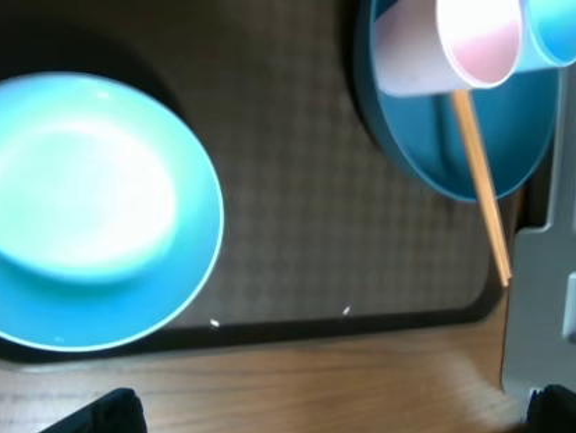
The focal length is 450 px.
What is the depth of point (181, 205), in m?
0.245
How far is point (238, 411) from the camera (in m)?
0.297
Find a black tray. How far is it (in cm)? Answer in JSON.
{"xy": [42, 43], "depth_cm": 21.8}
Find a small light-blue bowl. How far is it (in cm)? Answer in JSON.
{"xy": [57, 308], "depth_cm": 21.5}
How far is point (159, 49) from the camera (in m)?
0.248
